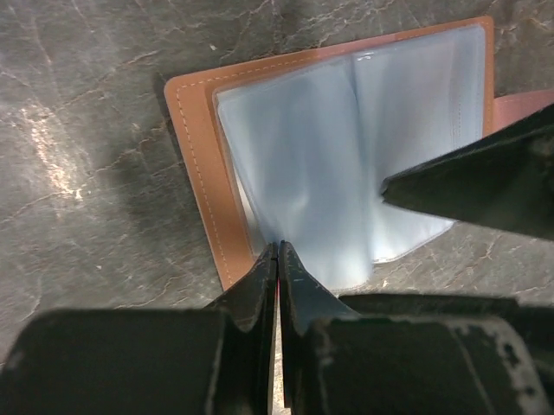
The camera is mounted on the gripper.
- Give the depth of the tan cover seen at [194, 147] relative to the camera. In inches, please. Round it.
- 5 inches or so.
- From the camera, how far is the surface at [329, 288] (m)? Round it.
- Somewhere near 0.17 metres.
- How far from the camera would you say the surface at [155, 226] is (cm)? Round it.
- 13 centimetres.
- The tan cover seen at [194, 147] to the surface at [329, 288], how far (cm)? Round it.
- About 9 centimetres apart.
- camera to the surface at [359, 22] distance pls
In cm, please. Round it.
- I'd say 14 centimetres.
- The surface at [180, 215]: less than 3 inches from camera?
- No
